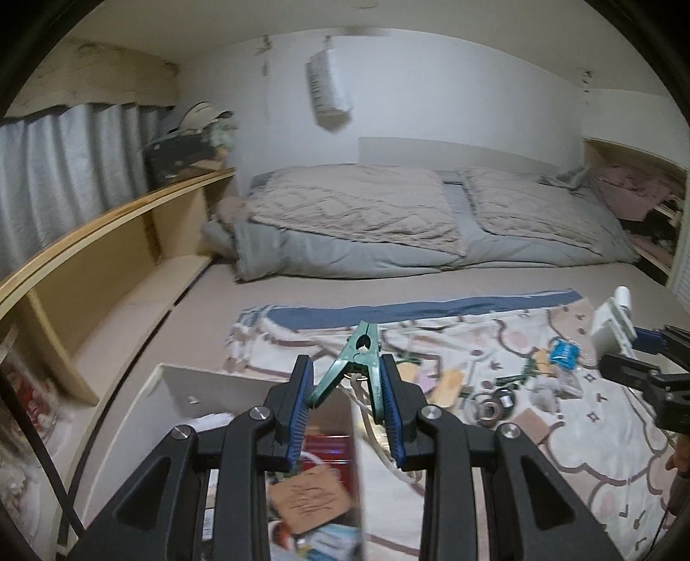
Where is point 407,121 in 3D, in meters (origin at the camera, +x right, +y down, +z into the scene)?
(0.281, -0.753, 0.943)

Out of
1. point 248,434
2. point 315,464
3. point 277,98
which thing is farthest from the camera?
point 277,98

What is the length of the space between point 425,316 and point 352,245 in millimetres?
330

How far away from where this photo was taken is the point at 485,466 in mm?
63

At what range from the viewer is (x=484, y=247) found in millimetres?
798

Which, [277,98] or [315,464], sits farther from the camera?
[277,98]

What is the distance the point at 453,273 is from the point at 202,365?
0.740 metres

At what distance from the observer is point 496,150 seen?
983 mm

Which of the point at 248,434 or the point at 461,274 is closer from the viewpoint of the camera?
the point at 248,434

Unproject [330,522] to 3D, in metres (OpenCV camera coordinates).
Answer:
(-0.013, 0.233, 0.200)

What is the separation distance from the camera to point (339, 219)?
767mm

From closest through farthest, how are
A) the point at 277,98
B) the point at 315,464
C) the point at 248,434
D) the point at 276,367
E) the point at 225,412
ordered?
the point at 248,434 → the point at 315,464 → the point at 225,412 → the point at 276,367 → the point at 277,98

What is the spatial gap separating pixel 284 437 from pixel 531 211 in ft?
3.613

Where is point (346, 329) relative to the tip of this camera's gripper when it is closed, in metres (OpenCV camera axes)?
(0.008, 0.030, 0.393)

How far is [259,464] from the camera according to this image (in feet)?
0.206

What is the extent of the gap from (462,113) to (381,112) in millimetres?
389

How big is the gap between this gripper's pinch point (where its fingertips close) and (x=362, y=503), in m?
0.151

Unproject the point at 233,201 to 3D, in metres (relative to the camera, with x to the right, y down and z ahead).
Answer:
(-0.379, -0.330, 0.827)

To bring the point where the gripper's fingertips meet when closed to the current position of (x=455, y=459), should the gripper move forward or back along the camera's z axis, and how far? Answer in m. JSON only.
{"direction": "back", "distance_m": 0.075}

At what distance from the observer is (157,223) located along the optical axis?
2.606 ft

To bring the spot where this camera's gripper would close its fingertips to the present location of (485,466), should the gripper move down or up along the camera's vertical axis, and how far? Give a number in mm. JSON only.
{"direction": "down", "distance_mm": 19}

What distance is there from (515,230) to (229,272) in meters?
1.011

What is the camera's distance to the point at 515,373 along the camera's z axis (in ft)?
1.338

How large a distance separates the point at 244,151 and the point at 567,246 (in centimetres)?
142.1

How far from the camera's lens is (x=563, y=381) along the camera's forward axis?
34.0 cm

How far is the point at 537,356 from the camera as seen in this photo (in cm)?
41.8

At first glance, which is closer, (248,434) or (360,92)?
(248,434)
